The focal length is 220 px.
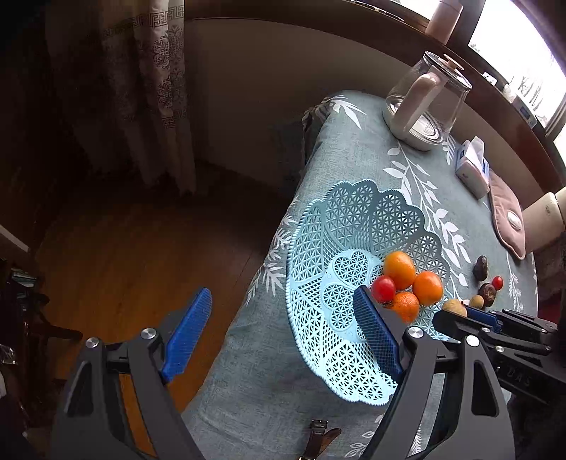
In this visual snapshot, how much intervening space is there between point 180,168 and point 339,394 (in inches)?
38.31

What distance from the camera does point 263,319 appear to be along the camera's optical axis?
0.199 m

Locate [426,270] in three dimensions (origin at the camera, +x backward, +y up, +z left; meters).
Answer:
(-0.224, -0.048, -0.181)

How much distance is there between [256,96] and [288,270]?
0.704m

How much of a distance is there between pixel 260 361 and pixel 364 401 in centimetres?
10.4

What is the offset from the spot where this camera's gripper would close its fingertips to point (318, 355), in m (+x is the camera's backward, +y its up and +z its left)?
(-0.024, -0.065, -0.030)

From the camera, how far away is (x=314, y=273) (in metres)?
0.206

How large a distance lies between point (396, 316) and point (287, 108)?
72.7 centimetres

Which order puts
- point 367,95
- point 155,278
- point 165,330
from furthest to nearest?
point 155,278 > point 367,95 > point 165,330

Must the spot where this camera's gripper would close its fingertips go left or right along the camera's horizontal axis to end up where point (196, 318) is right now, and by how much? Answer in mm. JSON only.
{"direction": "left", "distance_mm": 41}

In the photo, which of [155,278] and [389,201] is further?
[155,278]

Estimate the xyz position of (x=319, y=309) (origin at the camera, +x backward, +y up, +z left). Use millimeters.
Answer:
(-197, -74, -37)

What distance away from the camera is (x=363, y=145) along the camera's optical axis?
311 mm

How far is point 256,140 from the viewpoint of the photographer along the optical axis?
0.835 m

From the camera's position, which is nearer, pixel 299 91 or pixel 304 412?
pixel 304 412

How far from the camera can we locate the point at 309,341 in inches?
6.23

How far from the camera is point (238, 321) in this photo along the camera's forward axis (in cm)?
21.1

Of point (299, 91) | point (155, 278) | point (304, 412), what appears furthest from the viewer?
point (155, 278)

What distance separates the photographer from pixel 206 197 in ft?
3.417

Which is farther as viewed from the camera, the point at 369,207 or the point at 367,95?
the point at 367,95

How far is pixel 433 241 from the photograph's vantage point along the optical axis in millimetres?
220

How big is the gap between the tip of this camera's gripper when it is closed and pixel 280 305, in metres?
0.082

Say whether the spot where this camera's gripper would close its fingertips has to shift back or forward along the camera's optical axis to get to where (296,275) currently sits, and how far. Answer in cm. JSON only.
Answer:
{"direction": "forward", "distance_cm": 4.6}

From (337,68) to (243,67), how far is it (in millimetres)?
303

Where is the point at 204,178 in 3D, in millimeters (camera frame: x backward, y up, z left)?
(-1082, 283, 402)

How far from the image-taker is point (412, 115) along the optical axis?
27.4cm

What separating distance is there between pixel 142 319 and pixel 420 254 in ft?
3.306
